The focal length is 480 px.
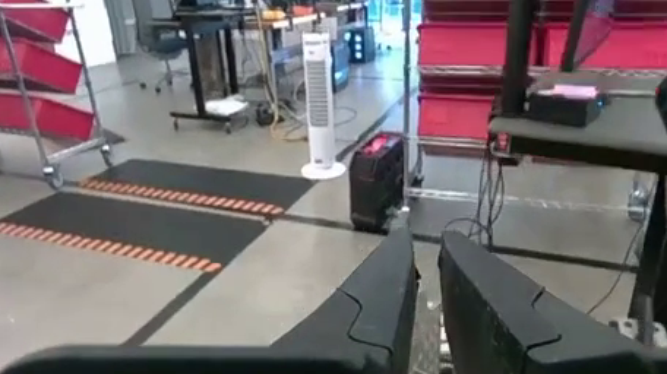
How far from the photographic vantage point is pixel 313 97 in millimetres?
2960

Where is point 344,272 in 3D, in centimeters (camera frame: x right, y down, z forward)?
(5.4, 37.4, 210.3)

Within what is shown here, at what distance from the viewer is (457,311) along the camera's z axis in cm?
9.1

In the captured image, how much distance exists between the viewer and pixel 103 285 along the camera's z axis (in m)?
2.15

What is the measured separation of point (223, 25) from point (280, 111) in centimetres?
81.6

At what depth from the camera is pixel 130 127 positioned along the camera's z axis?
4.11 m

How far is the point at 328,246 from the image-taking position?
2.31 metres

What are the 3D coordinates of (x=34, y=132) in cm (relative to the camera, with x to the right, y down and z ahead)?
(-176.1, -33.0, 300.4)

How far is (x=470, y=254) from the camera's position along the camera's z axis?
8.8 cm

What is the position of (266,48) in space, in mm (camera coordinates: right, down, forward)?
(-561, -1190, 4117)

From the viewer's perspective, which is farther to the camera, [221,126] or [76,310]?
[221,126]

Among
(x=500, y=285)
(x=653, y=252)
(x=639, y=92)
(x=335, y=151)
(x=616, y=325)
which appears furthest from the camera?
(x=335, y=151)

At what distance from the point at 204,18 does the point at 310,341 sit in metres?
3.93

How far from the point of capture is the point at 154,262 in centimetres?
228.1

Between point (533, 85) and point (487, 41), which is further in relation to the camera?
point (487, 41)

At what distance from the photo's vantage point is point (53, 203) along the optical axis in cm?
288.1

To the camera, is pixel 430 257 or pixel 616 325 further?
pixel 430 257

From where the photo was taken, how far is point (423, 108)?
2.20 m

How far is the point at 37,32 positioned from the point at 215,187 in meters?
1.31

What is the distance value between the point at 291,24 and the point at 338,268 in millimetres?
2814

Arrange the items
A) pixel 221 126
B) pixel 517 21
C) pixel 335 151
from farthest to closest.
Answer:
pixel 221 126, pixel 335 151, pixel 517 21

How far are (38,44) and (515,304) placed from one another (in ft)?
11.28

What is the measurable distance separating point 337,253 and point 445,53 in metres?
1.04
